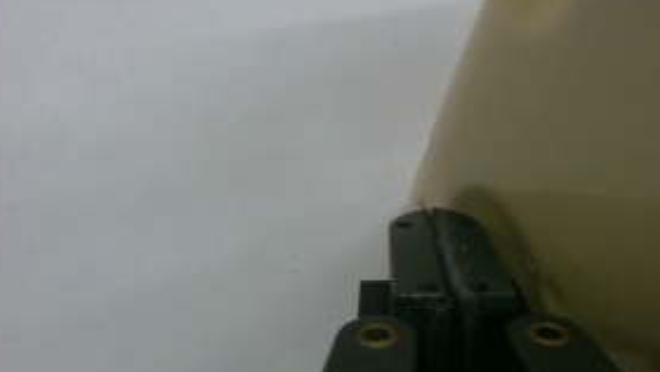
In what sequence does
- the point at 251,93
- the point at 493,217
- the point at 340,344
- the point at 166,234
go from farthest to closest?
the point at 251,93
the point at 166,234
the point at 493,217
the point at 340,344

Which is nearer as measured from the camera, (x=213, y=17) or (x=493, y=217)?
(x=493, y=217)

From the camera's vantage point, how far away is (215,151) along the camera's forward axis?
0.16 m

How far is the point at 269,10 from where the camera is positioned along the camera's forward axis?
193 mm

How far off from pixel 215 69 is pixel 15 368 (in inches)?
4.02

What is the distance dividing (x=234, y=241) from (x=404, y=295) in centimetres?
7.5

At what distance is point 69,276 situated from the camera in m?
0.14

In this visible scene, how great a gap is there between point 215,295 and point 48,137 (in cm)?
7.0

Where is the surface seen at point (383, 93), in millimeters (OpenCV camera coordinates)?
(19, -32, 177)

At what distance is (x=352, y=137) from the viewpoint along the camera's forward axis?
0.543ft

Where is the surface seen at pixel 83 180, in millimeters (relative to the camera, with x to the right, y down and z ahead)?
(-68, -1, 151)

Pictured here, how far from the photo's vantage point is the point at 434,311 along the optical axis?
0.253 feet

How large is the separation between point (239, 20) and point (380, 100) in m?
0.06

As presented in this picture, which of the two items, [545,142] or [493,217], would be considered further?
[493,217]

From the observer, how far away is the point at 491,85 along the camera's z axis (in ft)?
0.30

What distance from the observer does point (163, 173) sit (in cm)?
15.4

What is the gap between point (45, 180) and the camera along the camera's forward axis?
150mm

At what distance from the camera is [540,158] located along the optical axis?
8.6 centimetres

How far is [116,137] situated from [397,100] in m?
0.09

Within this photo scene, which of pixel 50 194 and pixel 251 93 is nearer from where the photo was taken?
pixel 50 194

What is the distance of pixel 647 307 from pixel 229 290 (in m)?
0.10

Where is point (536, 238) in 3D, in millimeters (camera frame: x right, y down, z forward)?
(39, 10, 92)

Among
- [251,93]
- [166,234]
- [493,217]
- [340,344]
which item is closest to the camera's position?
[340,344]
